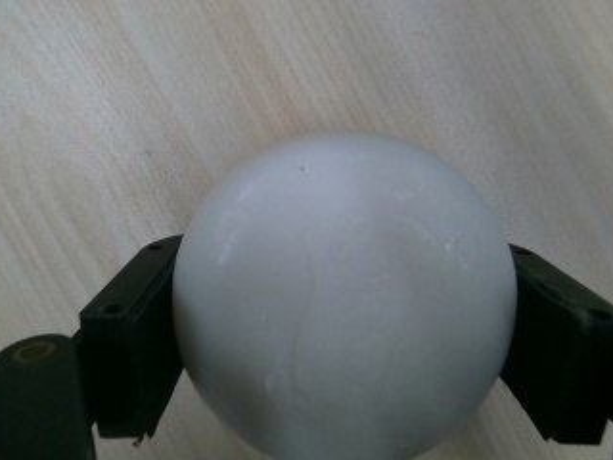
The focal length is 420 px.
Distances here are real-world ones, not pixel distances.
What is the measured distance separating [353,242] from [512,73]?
7.6cm

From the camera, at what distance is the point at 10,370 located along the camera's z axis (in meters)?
0.058

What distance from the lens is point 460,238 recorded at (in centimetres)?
7.0

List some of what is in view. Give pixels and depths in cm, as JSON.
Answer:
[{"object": "white ball", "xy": [343, 296], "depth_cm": 6.7}]

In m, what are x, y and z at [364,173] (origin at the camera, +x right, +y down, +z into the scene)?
(0.010, -0.009, 0.069)

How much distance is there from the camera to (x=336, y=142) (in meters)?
0.073

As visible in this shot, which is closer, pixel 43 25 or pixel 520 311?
pixel 520 311

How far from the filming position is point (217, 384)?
7.2 cm

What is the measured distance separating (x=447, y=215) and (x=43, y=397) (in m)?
0.065

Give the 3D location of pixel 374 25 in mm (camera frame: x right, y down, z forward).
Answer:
(17, -53, 108)

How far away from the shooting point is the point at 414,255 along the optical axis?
68 millimetres

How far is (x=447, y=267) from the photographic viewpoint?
6.9 centimetres

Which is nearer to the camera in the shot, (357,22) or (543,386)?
(543,386)

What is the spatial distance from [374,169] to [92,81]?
3.25 inches

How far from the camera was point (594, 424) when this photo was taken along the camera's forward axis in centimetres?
7.0

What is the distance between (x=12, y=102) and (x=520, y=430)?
0.168m

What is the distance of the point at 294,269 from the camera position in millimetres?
67

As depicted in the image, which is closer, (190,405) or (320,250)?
(320,250)
